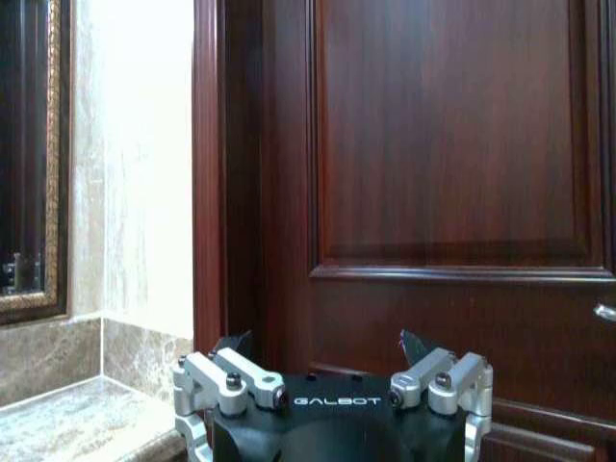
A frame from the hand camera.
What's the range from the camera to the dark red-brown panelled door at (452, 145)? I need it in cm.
Around 46.3 cm.
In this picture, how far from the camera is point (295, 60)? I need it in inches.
The depth is 24.3 in.
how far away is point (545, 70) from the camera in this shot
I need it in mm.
Maybe 403 mm.
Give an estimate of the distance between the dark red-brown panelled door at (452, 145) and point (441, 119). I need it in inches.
It comes to 1.4 in.
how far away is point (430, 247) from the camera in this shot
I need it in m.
I'd say 0.479 m.
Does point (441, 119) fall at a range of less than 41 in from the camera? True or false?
true
